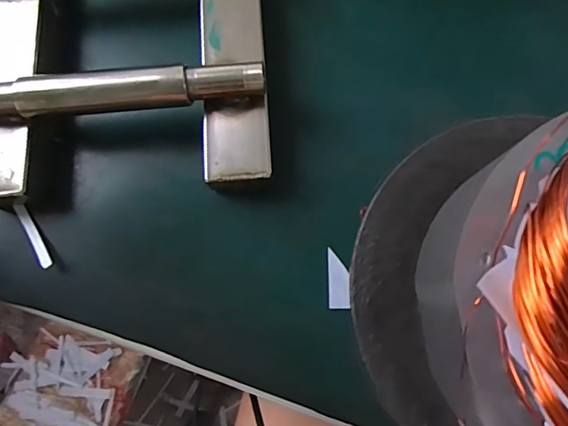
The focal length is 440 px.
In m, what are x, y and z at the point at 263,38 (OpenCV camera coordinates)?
(-0.012, -0.109, 0.261)

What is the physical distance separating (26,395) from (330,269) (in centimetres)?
66.3

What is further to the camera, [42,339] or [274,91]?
[42,339]

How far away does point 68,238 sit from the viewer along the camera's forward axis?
28.4 cm

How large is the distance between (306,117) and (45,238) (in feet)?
0.581

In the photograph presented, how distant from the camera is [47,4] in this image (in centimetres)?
28.2

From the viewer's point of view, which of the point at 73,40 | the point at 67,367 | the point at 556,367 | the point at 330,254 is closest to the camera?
the point at 556,367

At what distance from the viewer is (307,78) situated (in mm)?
269

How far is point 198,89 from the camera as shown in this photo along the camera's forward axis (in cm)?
24.1

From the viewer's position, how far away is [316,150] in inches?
10.91

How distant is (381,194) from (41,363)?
683 millimetres

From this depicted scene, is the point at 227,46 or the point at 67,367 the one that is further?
the point at 67,367

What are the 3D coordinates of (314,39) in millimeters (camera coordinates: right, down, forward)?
(20, -113, 271)

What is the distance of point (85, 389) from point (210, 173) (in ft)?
2.016

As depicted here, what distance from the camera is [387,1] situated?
0.284 metres

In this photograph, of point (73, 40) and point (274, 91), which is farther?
point (73, 40)

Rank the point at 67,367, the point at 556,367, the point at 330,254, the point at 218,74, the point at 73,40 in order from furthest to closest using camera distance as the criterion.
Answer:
the point at 67,367 → the point at 73,40 → the point at 330,254 → the point at 218,74 → the point at 556,367

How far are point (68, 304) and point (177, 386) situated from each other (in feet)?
2.459

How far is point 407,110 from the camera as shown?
29.6 cm

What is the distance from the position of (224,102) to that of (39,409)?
675 millimetres

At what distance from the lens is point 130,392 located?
2.382 feet

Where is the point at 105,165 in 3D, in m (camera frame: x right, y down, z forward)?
(-0.115, -0.033, 0.285)

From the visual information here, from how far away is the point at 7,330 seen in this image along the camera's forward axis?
85.8 cm
